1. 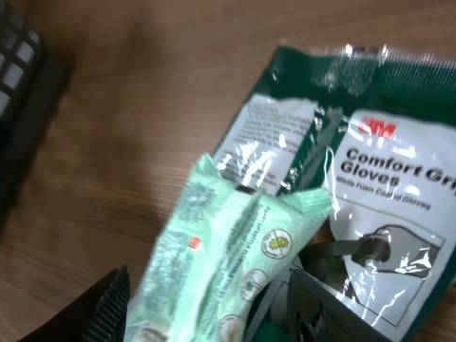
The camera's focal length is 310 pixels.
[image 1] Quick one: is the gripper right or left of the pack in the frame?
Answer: left
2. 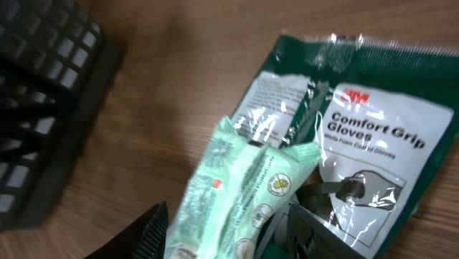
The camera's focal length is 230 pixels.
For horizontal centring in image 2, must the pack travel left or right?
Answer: left
